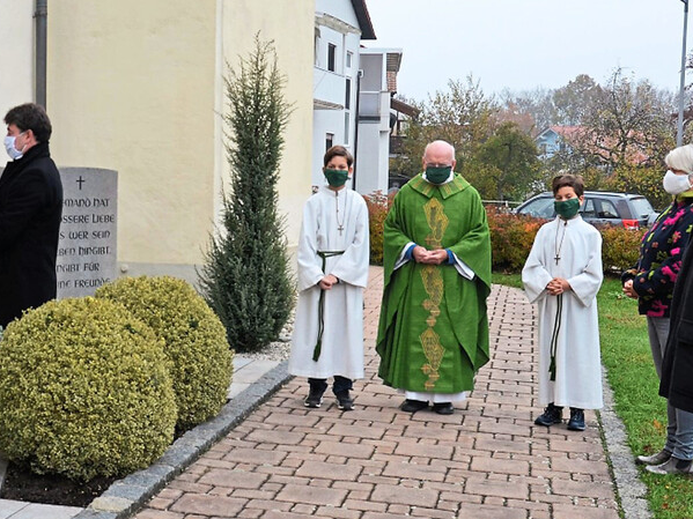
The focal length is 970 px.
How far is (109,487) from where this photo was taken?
5250 millimetres

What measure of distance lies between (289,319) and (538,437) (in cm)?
539

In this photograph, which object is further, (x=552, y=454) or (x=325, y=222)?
(x=325, y=222)

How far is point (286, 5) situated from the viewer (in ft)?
46.3

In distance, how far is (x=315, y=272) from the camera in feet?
25.2

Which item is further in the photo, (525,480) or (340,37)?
(340,37)

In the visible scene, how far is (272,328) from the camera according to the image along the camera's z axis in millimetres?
10038

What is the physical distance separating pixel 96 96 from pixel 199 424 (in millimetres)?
6340

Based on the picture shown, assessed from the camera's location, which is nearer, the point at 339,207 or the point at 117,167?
the point at 339,207

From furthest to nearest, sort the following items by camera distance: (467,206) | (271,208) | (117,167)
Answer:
(117,167), (271,208), (467,206)

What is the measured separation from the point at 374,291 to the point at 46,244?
982cm

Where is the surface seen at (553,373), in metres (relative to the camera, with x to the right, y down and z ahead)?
(1.54, 0.85, 7.25)

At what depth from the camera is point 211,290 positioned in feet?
33.2

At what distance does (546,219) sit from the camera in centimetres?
2070

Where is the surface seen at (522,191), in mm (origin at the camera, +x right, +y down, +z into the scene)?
(7040, -2734, 38935)

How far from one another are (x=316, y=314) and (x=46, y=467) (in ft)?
9.72

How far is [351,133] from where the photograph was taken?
42850 mm

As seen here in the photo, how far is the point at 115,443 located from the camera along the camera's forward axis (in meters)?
5.28

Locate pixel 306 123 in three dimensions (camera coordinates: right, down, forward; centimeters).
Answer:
(-64, -214, 1520)

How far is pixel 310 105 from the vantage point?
50.4 ft

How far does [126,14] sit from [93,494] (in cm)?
787

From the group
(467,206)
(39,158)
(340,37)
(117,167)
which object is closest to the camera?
(39,158)

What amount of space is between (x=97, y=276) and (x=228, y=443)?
3099mm
